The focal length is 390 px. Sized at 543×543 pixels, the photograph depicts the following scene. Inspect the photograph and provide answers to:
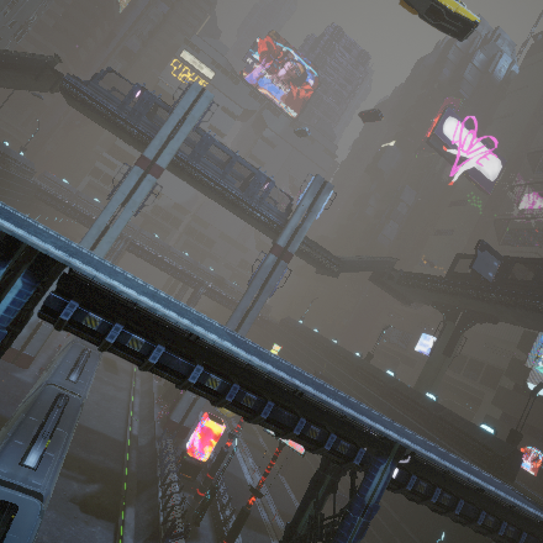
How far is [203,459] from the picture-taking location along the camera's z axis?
103 feet

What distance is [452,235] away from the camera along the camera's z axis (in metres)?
62.3

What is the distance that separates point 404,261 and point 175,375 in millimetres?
67927

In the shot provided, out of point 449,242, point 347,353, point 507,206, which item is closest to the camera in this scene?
point 347,353

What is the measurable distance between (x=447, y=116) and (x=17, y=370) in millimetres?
59720

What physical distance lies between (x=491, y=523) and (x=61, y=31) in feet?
308

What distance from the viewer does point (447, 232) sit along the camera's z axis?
64.2m

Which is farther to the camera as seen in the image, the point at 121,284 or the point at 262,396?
the point at 262,396

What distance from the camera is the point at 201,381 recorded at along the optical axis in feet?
41.3

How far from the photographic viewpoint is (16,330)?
13.3 metres

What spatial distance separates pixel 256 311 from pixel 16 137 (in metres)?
65.5

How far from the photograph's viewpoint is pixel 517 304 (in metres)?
29.3

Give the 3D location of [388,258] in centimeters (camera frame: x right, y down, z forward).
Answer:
(1294, -160, 4305)

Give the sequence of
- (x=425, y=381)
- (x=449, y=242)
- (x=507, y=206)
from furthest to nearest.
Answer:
(x=449, y=242) > (x=507, y=206) > (x=425, y=381)

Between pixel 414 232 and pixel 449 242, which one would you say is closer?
pixel 449 242

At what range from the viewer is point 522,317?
3077 cm

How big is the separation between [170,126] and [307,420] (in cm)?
2793

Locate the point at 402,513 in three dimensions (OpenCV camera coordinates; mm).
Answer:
(9139, 16551, 28402)

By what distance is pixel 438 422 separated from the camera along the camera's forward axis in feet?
98.8

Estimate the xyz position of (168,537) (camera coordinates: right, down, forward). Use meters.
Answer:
(-5.47, 14.14, 22.88)

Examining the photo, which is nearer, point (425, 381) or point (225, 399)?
point (225, 399)

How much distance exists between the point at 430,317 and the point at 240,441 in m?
31.0

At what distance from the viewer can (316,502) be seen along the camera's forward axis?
16389mm
